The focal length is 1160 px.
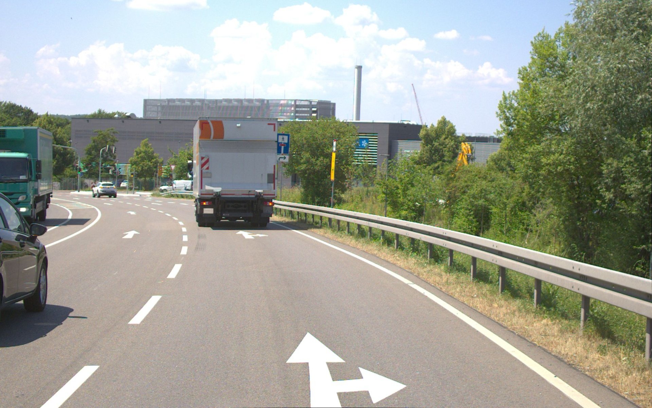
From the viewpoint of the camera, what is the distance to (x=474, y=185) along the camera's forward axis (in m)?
63.4

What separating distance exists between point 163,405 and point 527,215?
48.1 meters

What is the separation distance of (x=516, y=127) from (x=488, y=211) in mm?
20567

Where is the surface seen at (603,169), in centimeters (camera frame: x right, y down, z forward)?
(931, -101, 3878)

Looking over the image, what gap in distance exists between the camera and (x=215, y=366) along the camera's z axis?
974 centimetres

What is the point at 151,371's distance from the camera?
9.43 m

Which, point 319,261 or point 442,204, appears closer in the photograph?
point 319,261

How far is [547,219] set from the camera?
177ft

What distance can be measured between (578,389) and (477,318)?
460 centimetres

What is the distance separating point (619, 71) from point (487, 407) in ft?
97.4

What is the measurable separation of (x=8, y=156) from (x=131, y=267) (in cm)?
2125

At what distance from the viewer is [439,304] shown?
1479 cm

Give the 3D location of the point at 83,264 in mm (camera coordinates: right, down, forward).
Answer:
(-4388, 1159, 21245)

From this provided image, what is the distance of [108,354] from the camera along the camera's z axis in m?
10.5

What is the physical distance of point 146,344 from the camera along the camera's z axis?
11.1 m

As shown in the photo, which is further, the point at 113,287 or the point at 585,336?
the point at 113,287

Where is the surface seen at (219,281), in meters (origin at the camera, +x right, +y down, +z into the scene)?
(-1.60, 1.24, 17.79)

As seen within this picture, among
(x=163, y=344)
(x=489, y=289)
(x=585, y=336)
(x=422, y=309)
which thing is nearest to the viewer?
(x=163, y=344)

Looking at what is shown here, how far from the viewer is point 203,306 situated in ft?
47.5

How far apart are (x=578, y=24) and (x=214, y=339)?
32.5 m

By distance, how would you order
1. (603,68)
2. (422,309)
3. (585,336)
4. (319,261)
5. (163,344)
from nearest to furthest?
1. (163,344)
2. (585,336)
3. (422,309)
4. (319,261)
5. (603,68)

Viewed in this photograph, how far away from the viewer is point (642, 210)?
118 ft
